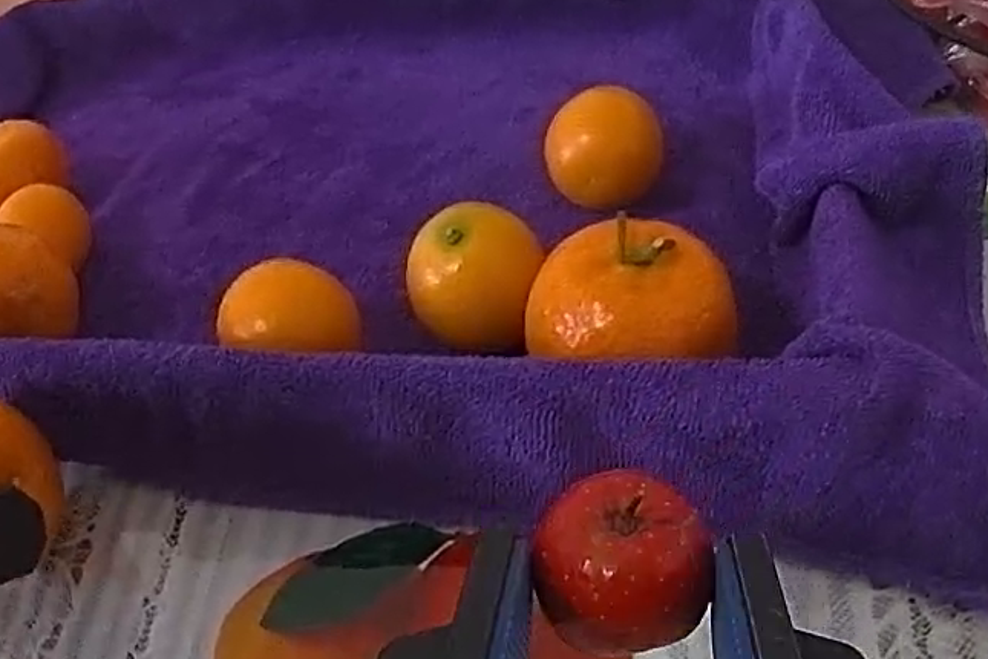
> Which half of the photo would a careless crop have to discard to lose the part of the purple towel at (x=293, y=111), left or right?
Left
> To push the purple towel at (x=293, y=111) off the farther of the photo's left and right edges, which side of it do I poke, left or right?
Left
